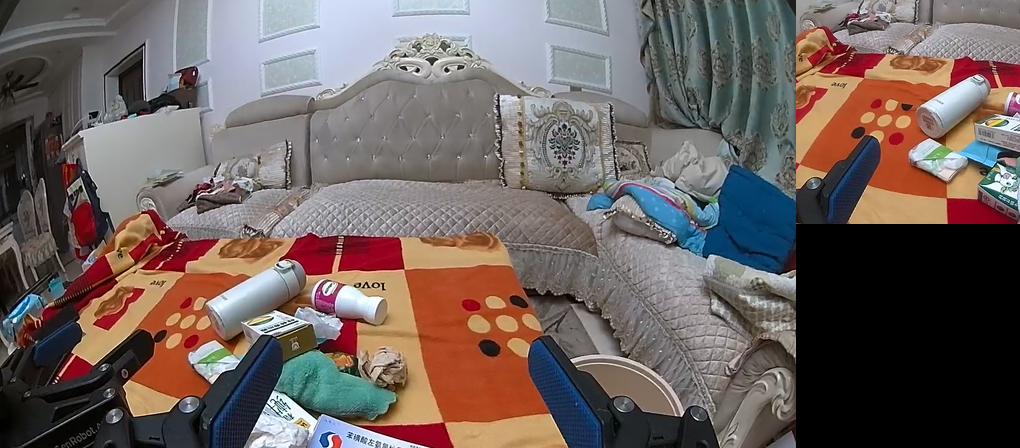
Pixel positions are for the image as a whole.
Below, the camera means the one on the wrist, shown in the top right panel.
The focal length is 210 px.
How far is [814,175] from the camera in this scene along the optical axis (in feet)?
1.080

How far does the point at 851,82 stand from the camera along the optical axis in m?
0.593

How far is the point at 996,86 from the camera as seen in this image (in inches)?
19.60

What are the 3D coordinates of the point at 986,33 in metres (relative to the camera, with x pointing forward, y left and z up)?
(1.231, -0.485, 0.497)

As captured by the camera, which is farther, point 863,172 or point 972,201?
point 972,201

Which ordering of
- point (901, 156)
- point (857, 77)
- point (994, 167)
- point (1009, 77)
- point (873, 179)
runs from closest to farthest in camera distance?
point (994, 167), point (873, 179), point (901, 156), point (1009, 77), point (857, 77)

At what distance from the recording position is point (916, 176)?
1.028 feet

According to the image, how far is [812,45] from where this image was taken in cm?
69.8

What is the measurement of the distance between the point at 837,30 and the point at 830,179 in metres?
1.723

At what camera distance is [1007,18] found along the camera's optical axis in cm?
135.8

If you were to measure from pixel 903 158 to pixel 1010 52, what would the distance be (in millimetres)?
967

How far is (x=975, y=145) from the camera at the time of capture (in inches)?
12.30

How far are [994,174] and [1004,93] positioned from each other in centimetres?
28.2

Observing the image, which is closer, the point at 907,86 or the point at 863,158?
the point at 863,158

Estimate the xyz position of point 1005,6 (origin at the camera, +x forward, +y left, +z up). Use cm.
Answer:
(132.7, -69.2, 78.7)

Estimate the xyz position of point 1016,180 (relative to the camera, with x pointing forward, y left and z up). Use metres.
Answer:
(0.232, -0.127, -0.090)

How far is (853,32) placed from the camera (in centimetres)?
144.0

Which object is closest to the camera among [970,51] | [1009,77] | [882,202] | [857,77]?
[882,202]

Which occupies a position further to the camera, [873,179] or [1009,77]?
[1009,77]

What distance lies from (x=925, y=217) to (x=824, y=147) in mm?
228

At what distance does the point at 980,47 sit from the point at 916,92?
767mm

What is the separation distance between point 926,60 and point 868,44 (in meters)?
0.749

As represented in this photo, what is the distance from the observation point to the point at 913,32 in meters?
1.473
